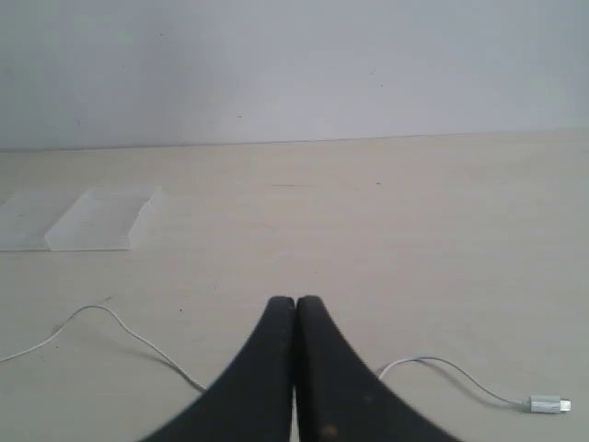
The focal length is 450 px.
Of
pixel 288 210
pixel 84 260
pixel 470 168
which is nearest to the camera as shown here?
pixel 84 260

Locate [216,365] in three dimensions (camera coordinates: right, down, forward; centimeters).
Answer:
(-5.9, 12.4, 35.1)

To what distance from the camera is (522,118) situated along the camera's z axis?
68.6cm

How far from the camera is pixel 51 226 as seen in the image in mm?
527

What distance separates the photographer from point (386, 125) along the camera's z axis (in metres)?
0.696

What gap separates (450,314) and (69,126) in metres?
0.623

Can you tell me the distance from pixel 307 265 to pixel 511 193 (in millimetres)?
276

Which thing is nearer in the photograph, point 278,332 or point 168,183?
point 278,332

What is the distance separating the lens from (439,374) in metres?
0.336

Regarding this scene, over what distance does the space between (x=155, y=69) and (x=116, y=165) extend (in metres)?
0.151

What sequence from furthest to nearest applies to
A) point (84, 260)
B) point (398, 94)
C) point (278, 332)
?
point (398, 94)
point (84, 260)
point (278, 332)

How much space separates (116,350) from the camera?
0.367 metres

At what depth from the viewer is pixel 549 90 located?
0.662 meters

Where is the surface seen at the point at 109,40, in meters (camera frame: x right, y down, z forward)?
(-0.258, -0.230, 0.643)

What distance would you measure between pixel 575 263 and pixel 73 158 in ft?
2.170

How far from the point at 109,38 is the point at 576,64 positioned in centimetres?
65.5

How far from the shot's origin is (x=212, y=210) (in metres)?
0.544

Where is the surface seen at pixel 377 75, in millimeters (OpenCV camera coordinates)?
(122, -185, 653)

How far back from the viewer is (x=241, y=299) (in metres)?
0.411

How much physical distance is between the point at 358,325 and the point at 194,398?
140 mm

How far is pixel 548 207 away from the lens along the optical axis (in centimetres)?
51.9

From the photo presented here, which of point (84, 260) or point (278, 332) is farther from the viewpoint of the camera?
point (84, 260)

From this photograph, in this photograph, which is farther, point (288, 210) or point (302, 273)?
point (288, 210)
